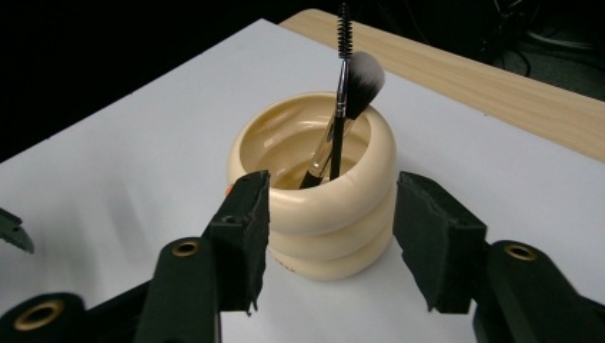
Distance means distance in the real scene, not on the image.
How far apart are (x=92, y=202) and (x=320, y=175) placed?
285mm

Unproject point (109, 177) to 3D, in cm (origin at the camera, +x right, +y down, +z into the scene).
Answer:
(-22.3, 0.8, 35.6)

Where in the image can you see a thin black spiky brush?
(343, 29)

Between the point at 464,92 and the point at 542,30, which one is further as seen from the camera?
the point at 542,30

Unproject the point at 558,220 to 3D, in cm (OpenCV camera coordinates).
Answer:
(17.9, 3.4, 21.4)

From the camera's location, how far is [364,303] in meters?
0.209

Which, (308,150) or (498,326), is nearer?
(498,326)

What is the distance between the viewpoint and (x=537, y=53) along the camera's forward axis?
4.745 feet

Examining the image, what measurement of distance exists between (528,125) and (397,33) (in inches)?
47.26

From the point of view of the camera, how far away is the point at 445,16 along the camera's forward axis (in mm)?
1238

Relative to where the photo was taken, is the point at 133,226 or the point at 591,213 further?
the point at 133,226

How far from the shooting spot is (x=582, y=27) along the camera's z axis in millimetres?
1376

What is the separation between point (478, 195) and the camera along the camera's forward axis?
241mm

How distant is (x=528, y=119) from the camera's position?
308mm

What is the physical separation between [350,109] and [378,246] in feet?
0.319

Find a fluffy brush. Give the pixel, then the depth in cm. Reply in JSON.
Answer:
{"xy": [360, 79], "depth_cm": 16.0}

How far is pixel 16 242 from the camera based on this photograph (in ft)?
0.672

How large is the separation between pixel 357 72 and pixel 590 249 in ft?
0.626

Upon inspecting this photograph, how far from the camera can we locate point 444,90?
0.360 metres
